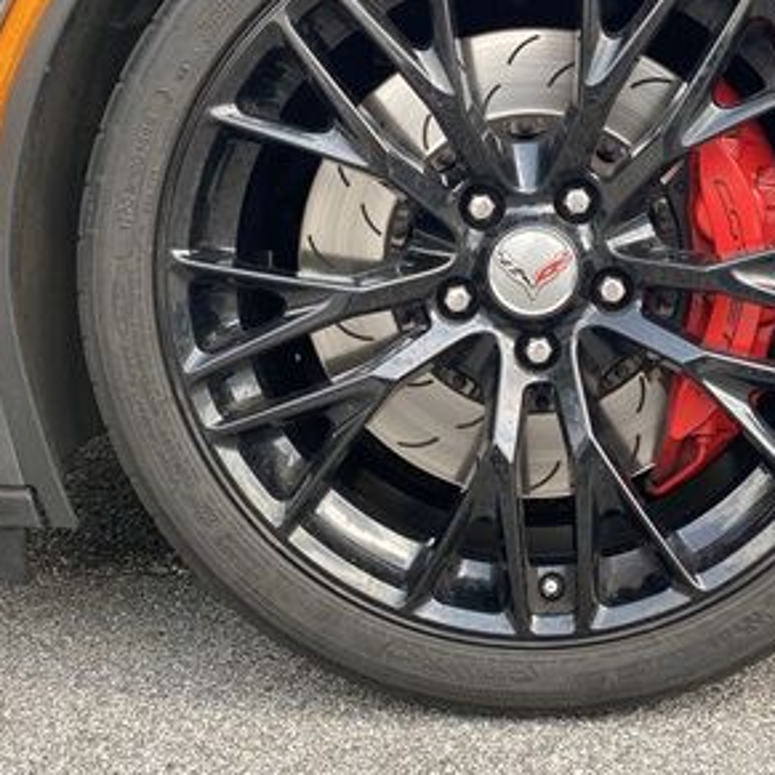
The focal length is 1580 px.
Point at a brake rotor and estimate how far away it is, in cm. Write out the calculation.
Pixel: (368, 243)
Endpoints: (454, 483), (480, 35)
Apparent size = √((480 - 454)² + (483 - 35)²) = 449 px
Physical size ≈ 34.8 cm
Distance = focal length · physical size / apparent size = 1580 · 34.8 / 449 = 122.5 cm
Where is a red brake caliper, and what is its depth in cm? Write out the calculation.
Pixel: (720, 320)
Endpoints: (688, 480), (736, 97)
Apparent size = √((736 - 688)² + (480 - 97)²) = 386 px
Physical size ≈ 29.7 cm
Distance = focal length · physical size / apparent size = 1580 · 29.7 / 386 = 121.6 cm
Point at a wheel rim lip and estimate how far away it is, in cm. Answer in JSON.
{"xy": [581, 294], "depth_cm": 113.7}
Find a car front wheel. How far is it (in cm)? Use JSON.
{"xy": [536, 264], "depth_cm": 112.9}
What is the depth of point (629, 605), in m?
1.139
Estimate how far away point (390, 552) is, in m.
1.163
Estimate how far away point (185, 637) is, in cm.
122.8
